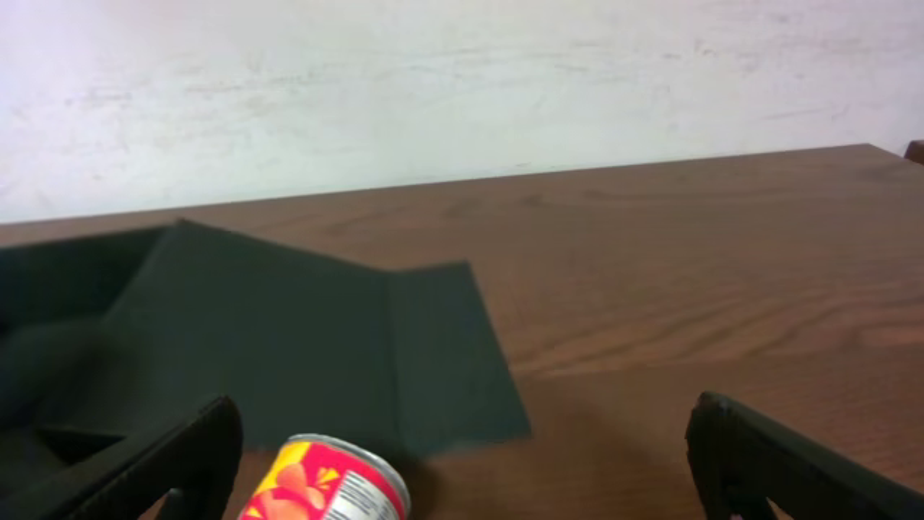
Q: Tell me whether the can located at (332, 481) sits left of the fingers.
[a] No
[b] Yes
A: b
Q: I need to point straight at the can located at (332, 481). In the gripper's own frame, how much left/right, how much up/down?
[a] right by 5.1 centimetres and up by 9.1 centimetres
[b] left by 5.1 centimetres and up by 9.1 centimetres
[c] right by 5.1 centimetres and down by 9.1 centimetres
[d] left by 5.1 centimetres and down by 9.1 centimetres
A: d
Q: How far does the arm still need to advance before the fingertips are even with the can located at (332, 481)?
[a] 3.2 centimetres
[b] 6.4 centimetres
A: b
